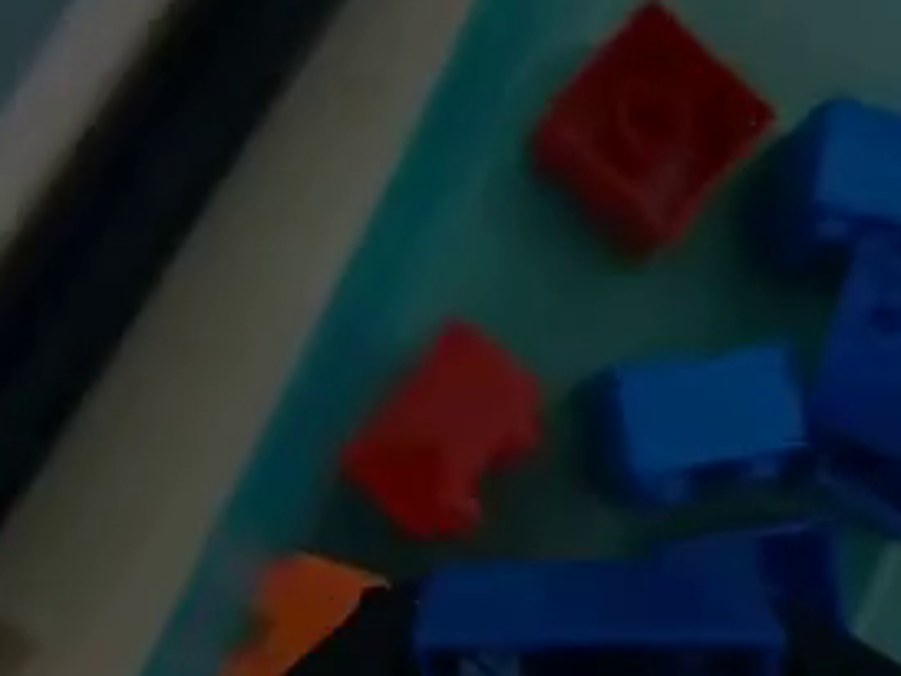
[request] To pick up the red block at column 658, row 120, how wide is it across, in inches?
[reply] approx. 1.3 inches
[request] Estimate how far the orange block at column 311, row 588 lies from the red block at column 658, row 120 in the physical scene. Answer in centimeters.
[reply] approx. 10.2 centimeters
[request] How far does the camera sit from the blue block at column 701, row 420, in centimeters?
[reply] approx. 17.8 centimeters
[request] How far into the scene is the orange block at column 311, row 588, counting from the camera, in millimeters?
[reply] approx. 170 millimeters
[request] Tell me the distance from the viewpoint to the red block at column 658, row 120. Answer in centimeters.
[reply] approx. 19.0 centimeters
